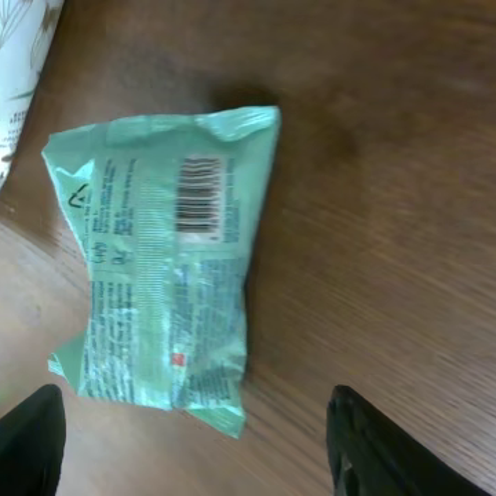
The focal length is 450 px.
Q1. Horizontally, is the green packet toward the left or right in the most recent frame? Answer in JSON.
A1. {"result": "left"}

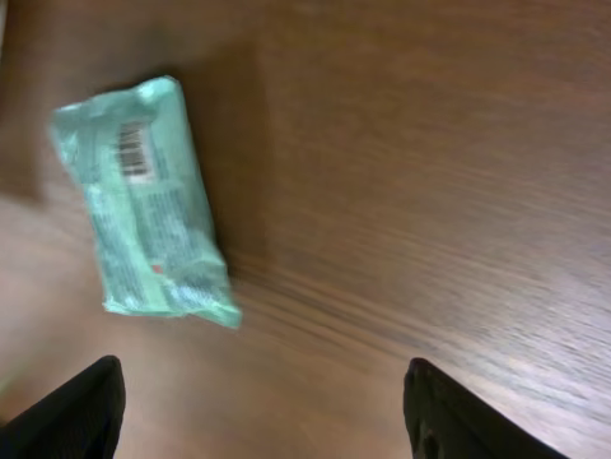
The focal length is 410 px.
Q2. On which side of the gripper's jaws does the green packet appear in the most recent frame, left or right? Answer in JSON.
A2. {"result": "left"}

